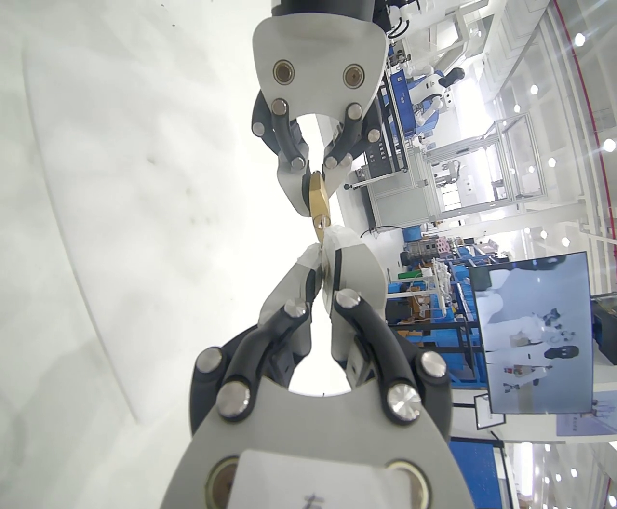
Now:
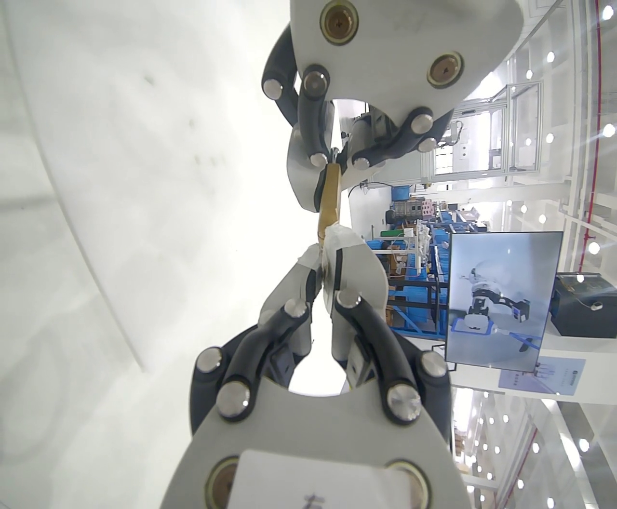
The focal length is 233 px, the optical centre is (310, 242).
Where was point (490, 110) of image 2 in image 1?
[484, 146]
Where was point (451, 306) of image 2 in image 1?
[486, 348]
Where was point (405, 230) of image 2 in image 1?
[422, 270]
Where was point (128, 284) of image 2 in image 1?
[123, 332]
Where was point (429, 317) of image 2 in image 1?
[465, 363]
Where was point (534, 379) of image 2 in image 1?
[594, 419]
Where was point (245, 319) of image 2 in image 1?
hidden
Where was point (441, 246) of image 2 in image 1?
[464, 283]
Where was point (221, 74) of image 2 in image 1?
[212, 150]
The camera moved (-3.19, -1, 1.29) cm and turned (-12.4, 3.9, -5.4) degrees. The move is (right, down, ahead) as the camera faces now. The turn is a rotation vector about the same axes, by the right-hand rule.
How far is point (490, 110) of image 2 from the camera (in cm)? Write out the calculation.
In image 1: (484, 146)
Lens distortion: too large to triangulate
Estimated depth ~ 248.8 cm
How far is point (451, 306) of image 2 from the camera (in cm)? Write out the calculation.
In image 1: (486, 348)
Lens distortion: too large to triangulate
Estimated depth ~ 196.5 cm
